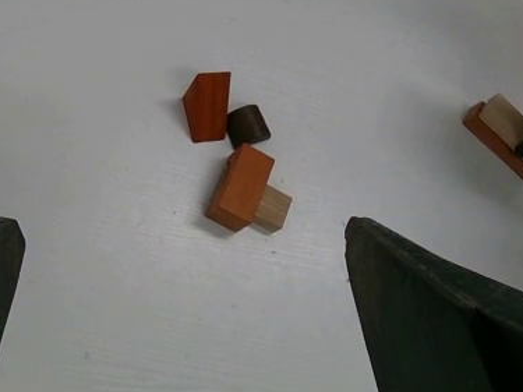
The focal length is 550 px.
the brown rectangular block at pixel (x=236, y=198) len (cm): 6.4
the brown rectangular block at pixel (x=236, y=198) real width (cm): 3.3
Distance (the brown rectangular block at pixel (x=236, y=198), the dark cylinder at pixel (x=246, y=126)) (cm): 7.1
